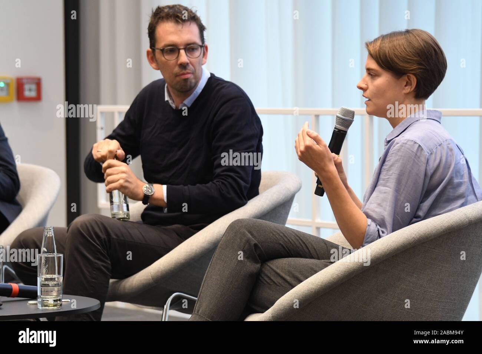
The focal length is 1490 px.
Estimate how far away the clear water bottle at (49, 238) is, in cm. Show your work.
Endpoints: (48, 226), (48, 254)
Actual size: about 7.5 cm
Size in the image = 254 - 226 = 28 px
Depth = focal length * actual size / size in the image = 1490 * 7.5 / 28 = 399.1 cm
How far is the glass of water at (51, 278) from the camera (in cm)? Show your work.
Endpoints: (50, 253), (50, 309)
Actual size: about 15.0 cm
Size in the image = 309 - 253 = 56 px
Depth = focal length * actual size / size in the image = 1490 * 15.0 / 56 = 399.1 cm
